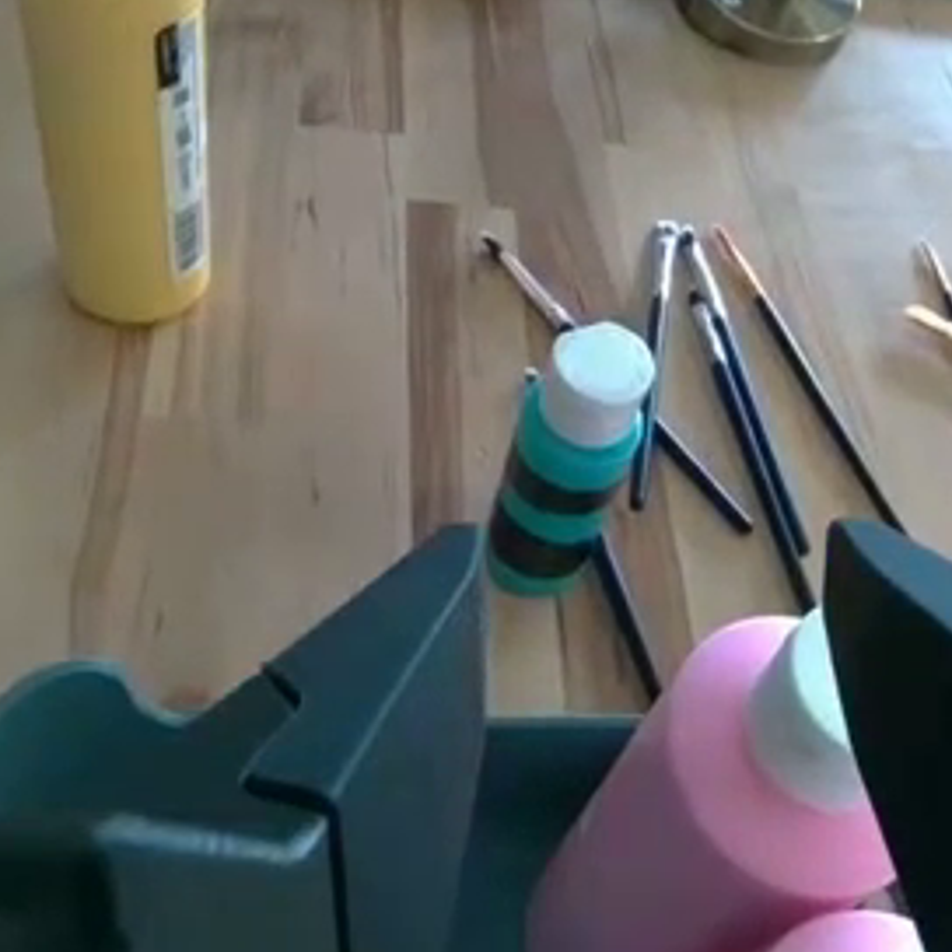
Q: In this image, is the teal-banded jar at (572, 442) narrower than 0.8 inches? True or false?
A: false
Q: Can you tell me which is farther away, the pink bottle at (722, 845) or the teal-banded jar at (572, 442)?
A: teal-banded jar
